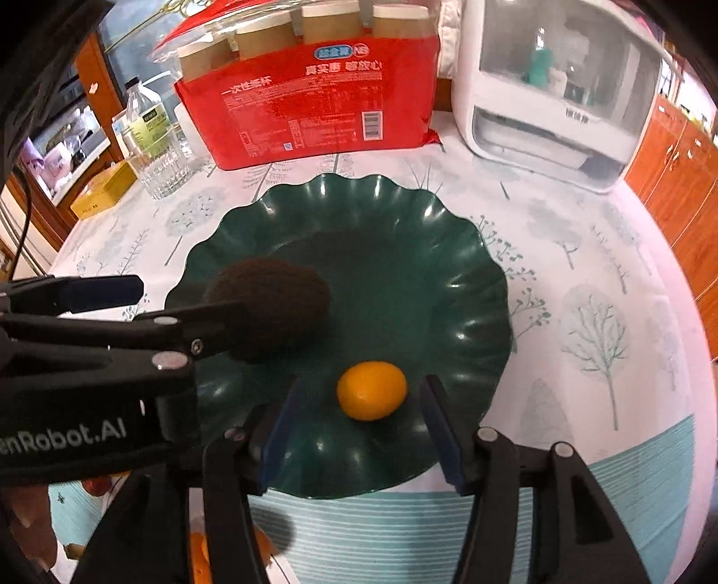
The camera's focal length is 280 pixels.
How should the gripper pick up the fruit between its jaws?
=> Gently, from both sides, without squeezing hard
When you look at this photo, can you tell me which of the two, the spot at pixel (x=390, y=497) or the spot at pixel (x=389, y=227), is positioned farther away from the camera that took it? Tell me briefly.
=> Looks like the spot at pixel (x=389, y=227).
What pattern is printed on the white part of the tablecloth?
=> Trees and leafy branches
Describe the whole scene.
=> A black gripper reaches over a large dark green plate with a wavy rim, which holds a small orange fruit and a dark brown, rough-looking round object. The plate is on a table with a patterned cloth. Behind it are a red plastic-wrapped package, a white container with a clear front, a glass and a bottle.
